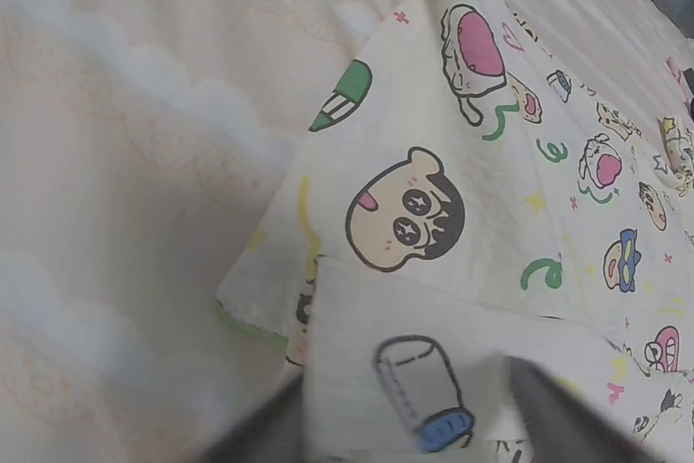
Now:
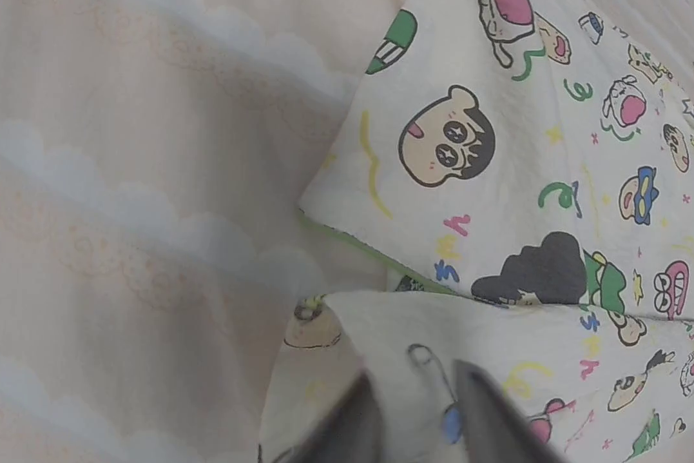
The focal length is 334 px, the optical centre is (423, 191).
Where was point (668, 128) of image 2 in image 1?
[642, 186]
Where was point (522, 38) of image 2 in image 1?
[493, 91]
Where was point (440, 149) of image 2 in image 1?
[398, 224]
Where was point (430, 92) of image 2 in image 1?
[385, 155]
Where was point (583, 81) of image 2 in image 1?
[557, 141]
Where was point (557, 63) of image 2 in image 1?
[528, 122]
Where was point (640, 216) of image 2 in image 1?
[625, 283]
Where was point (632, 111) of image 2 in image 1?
[608, 170]
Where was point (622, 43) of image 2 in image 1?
[590, 101]
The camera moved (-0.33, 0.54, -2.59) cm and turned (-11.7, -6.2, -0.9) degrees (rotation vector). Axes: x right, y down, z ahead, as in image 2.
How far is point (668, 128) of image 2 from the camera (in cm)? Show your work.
Match in image 1: (642, 186)
Lens distortion: too large to triangulate
Estimated depth ≈ 24.9 cm
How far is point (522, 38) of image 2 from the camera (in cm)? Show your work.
Match in image 1: (493, 91)
Lens distortion: too large to triangulate
Estimated depth ≈ 14.1 cm
